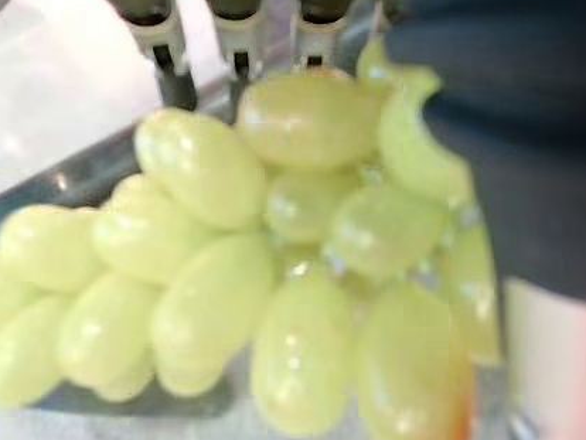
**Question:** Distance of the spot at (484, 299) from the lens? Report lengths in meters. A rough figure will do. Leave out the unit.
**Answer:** 0.07

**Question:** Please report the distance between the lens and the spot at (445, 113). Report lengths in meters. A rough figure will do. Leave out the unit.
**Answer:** 0.06

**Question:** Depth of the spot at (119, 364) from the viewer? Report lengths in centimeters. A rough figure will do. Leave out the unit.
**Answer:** 9

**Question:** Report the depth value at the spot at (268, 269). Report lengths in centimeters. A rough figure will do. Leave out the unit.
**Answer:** 9

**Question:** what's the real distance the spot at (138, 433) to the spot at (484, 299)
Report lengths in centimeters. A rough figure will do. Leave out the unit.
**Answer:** 13

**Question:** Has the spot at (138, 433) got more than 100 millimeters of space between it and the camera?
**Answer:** yes

